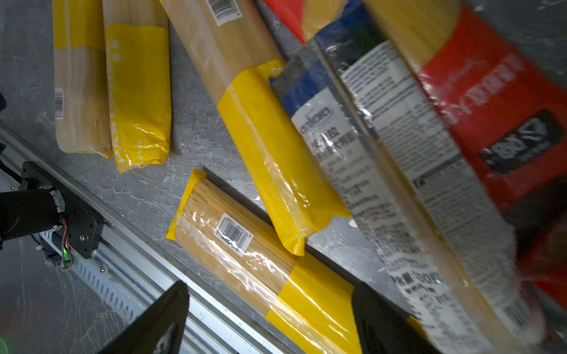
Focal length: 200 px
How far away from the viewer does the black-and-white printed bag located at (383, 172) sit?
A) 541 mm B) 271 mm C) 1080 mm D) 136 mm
D) 136 mm

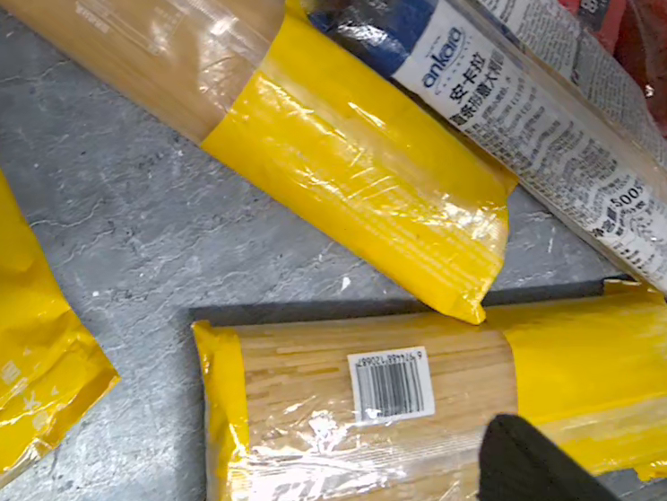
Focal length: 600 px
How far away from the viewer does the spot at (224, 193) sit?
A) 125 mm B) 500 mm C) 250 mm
C) 250 mm

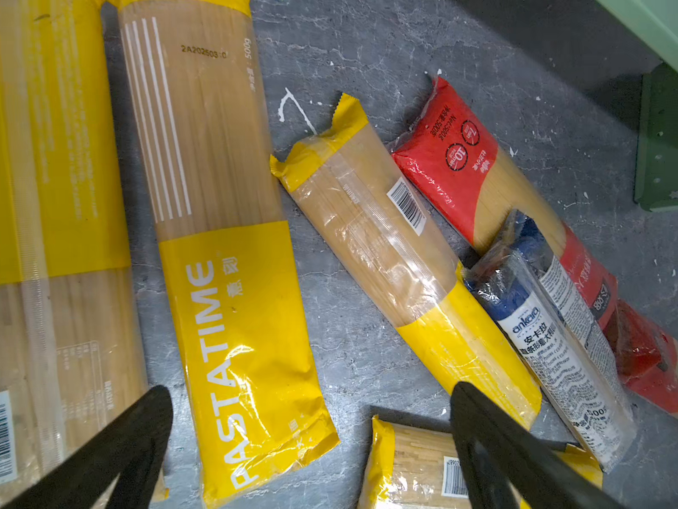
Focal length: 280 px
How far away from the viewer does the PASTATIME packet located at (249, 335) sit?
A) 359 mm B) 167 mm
B) 167 mm

